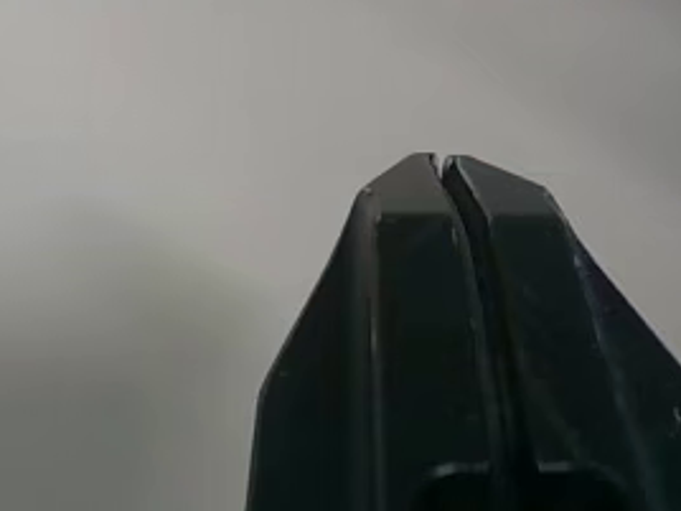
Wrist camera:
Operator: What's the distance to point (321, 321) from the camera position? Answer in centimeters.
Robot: 7.4 centimeters
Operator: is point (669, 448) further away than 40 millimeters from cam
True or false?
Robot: true
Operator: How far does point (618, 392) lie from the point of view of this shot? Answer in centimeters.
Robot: 6.5 centimeters
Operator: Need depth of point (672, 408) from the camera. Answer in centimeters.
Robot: 6.5 centimeters
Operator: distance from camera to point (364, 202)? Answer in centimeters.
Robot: 8.0 centimeters
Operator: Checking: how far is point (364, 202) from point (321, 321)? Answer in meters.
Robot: 0.011 meters
